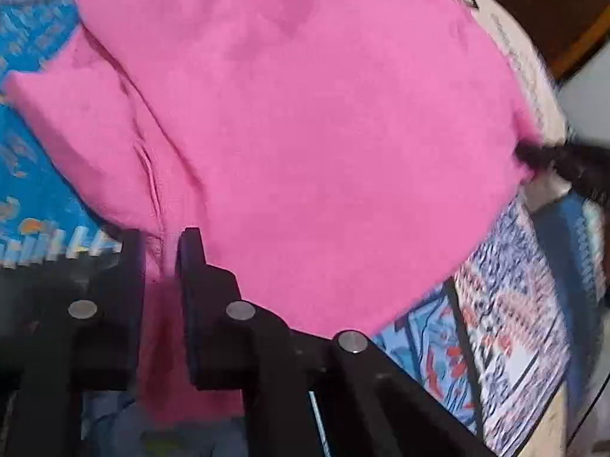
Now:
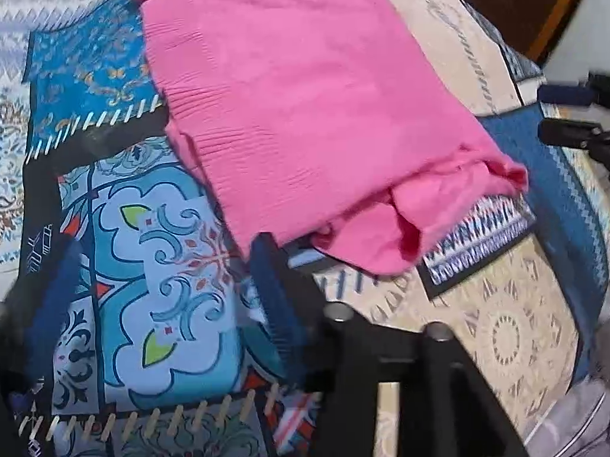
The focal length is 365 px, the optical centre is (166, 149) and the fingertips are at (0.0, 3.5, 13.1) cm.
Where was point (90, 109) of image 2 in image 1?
[78, 221]
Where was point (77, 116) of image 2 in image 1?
[58, 226]
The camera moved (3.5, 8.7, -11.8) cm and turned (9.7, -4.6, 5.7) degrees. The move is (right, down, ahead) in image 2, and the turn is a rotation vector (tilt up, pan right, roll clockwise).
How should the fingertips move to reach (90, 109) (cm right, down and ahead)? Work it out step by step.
Match in image 1: (78, 221)
Lens distortion: small
Without the rotation = (78, 221) rotated by (-9.7, 4.6, -5.7) degrees = (116, 294)
Parallax in y = 294 - 109 = 185 px
Pixels from centre = 294 - 149 = 145 px
Depth = (focal length * move down - pixels from centre * move ahead) / parallax = (365 * 8.7 - 145 * (-11.8)) / 185 = (3175.5 - (-1711)) / 185 = 4886.5 / 185 = 26.4 cm
Right of the camera = (x - centre x) * depth / focal length = (90 - 166) * 26.4 / 365 = -5.5 cm
Down from the camera = (y - centre y) * depth / focal length = (109 - 149) * 26.4 / 365 = -2.9 cm
From the fingertips = (right, down, depth) - fingertips = (-5.5, -2.9, 26.4) - (0.0, 3.5, 13.1) = (-5.5, -6.4, 13.3) cm
Would closing now pinch that exact spot? no
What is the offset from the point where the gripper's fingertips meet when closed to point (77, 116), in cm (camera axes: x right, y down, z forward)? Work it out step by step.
Match in image 1: (58, 226)
Lens distortion: small
Without the rotation = (58, 226) rotated by (-9.7, 4.6, -5.7) degrees = (96, 301)
Parallax in y = 301 - 116 = 185 px
Pixels from centre = 301 - 149 = 152 px
Depth = (focal length * move down - pixels from centre * move ahead) / parallax = (365 * 8.7 - 152 * (-11.8)) / 185 = (3175.5 - (-1793.6)) / 185 = 4969.1 / 185 = 26.9 cm
Right of the camera ≈ -6.7 cm
Down from the camera ≈ -2.5 cm
From the fingertips = (right, down, depth) - fingertips = (-6.7, -2.5, 26.9) - (0.0, 3.5, 13.1) = (-6.7, -6.0, 13.8) cm
Would closing now pinch that exact spot? no
